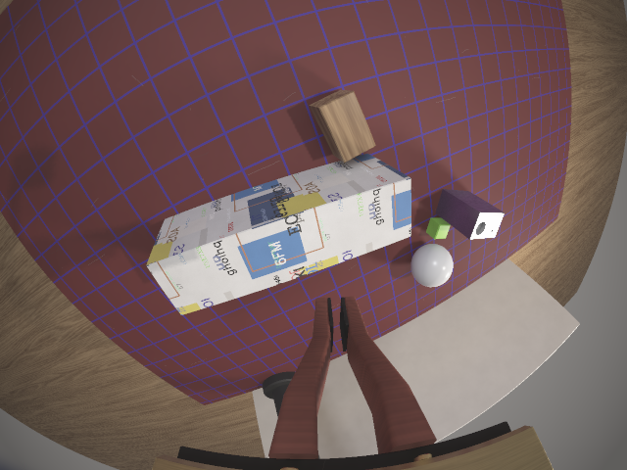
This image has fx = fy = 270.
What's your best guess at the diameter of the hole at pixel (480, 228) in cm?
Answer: 2.0 centimeters
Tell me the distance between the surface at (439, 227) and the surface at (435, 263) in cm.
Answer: 5.3 centimeters
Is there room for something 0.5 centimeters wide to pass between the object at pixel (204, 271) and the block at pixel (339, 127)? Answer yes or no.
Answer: Yes
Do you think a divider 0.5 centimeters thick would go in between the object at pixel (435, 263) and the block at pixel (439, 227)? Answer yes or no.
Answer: Yes
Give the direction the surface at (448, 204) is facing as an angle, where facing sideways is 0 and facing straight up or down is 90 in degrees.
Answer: 0°
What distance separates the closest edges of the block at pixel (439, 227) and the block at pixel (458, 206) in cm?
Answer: 0.7 centimeters
